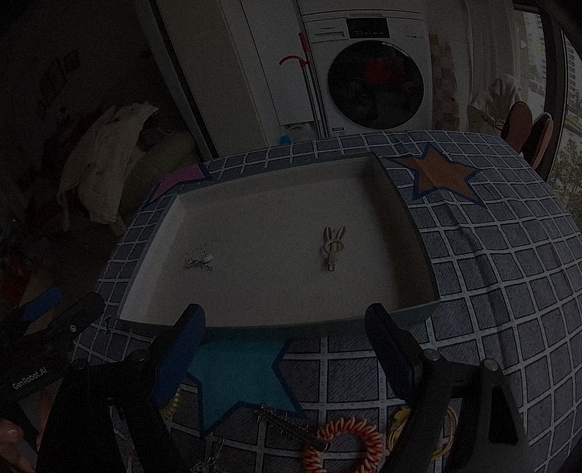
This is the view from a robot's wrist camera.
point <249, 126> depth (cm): 96
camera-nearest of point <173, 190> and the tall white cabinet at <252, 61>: point <173, 190>
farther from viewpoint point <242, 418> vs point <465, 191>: point <465, 191>
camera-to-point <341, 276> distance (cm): 20
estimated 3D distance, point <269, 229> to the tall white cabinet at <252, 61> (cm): 104
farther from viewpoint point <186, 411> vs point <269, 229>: point <269, 229>
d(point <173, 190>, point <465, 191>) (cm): 50
